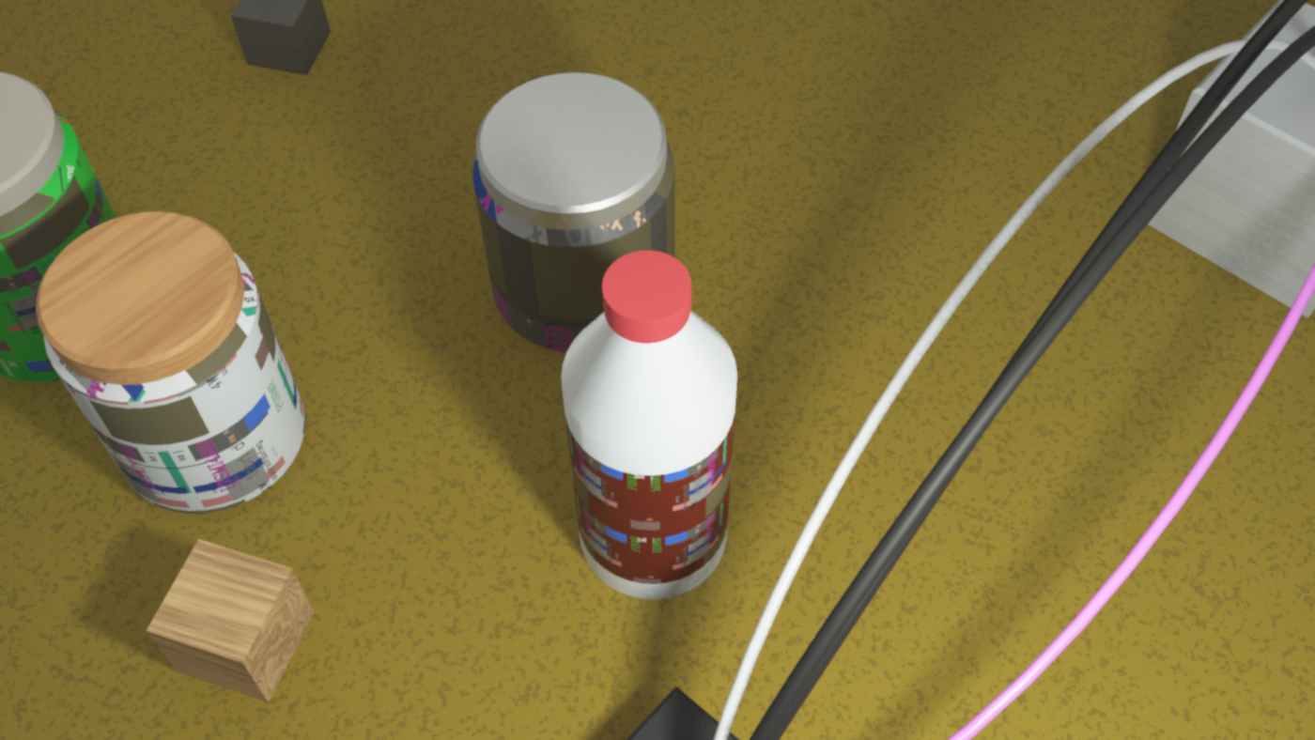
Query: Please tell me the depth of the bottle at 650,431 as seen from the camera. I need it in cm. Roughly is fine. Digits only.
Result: 50
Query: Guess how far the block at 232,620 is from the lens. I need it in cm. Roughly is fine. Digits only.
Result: 56
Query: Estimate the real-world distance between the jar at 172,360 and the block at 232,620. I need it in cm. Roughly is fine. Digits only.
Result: 11
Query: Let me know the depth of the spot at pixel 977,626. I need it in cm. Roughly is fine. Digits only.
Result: 60
